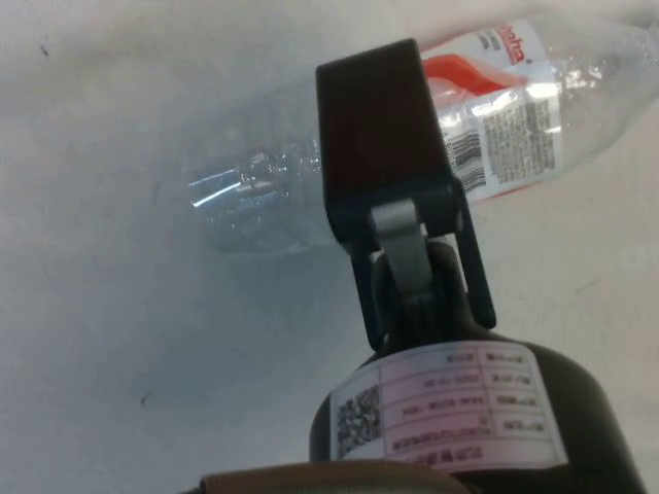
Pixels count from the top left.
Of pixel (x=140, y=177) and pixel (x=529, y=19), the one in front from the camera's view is pixel (x=529, y=19).
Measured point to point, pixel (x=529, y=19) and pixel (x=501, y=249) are 145mm apart.
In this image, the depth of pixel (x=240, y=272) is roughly 365mm.
